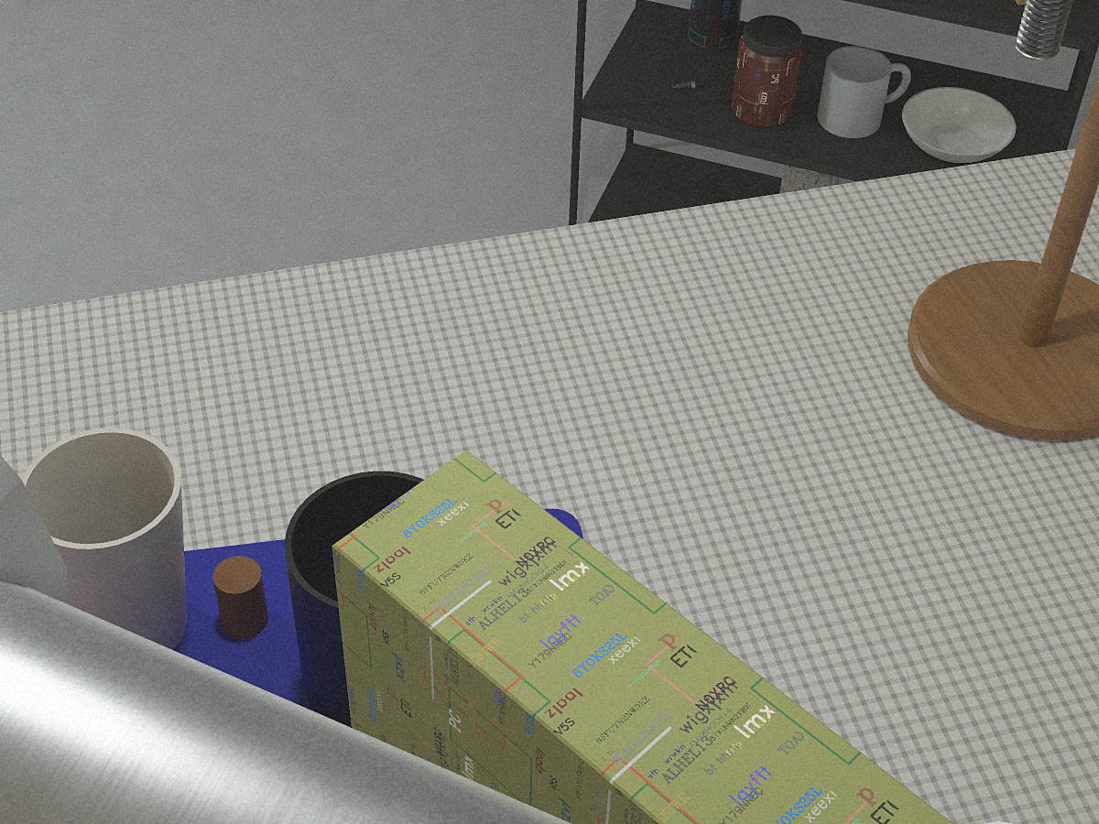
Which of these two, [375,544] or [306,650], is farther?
[306,650]

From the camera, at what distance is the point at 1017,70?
2671mm

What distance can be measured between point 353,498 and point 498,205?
5.353ft

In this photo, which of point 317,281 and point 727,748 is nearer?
point 727,748

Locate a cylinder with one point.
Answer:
[241, 597]

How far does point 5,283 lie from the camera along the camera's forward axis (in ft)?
7.483

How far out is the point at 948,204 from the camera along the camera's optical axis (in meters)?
1.128

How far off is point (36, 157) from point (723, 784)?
218.7cm

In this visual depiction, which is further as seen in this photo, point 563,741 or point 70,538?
point 70,538

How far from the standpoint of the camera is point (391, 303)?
105.0cm

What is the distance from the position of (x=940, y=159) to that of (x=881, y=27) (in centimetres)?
71.8

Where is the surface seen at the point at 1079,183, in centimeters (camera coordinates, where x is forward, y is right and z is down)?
(92.8, 28.7, -12.4)

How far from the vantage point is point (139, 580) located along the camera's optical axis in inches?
31.65

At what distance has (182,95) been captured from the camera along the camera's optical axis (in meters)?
2.575

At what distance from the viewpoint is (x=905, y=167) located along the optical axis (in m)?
2.086

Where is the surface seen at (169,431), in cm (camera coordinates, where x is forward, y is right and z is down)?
(97.2, -21.6, 1.1)

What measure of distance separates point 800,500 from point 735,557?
5.7 centimetres

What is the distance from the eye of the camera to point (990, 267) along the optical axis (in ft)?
3.493
